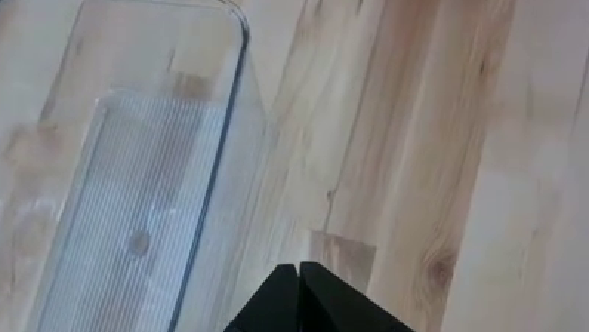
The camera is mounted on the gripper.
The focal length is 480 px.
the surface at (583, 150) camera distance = 28.2 centimetres
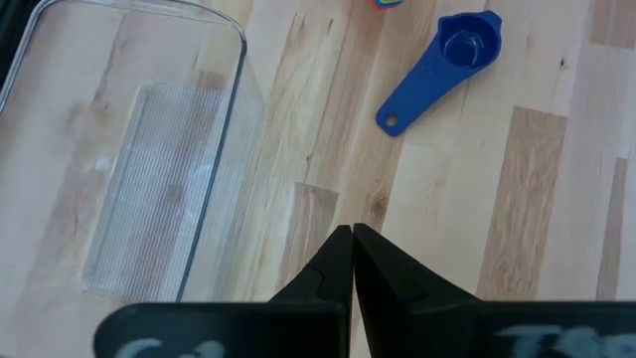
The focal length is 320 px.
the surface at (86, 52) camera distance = 32.7 centimetres
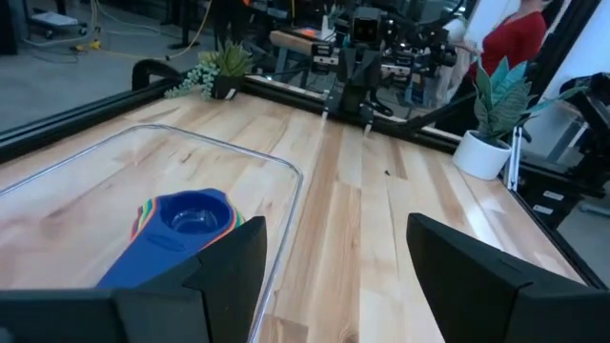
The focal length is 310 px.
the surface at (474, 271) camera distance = 6.9 centimetres
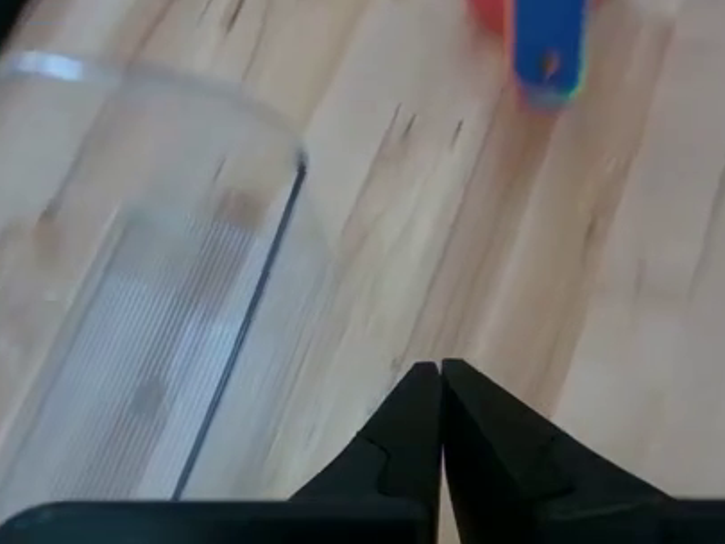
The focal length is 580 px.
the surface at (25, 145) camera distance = 36.3 centimetres
